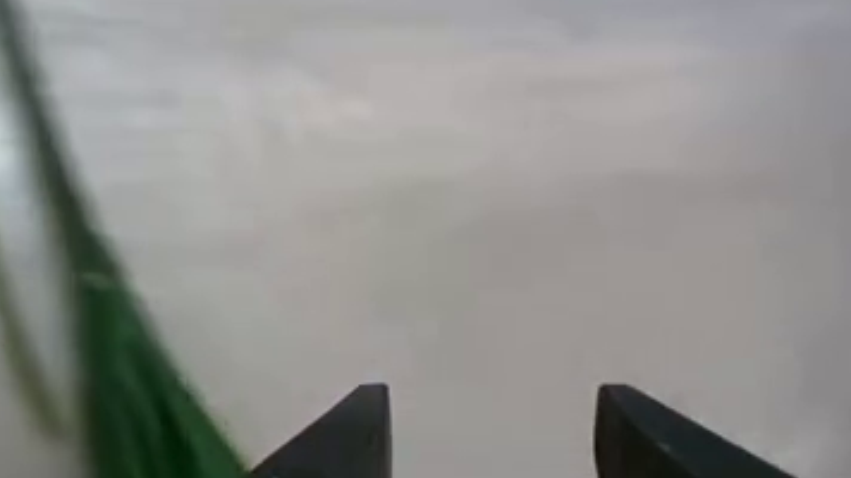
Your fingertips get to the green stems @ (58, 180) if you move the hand 4 inches left, 1 inch up and 4 inches forward.
